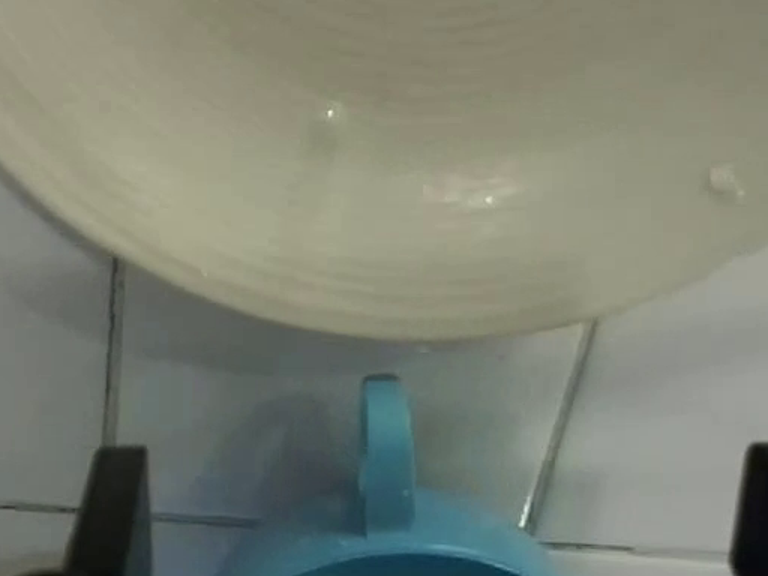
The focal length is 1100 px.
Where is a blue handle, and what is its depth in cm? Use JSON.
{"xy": [387, 458], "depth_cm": 22.5}
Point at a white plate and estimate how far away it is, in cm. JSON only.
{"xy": [428, 60], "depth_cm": 21.8}
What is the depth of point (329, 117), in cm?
22.2
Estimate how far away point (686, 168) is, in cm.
21.7
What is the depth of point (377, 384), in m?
0.23
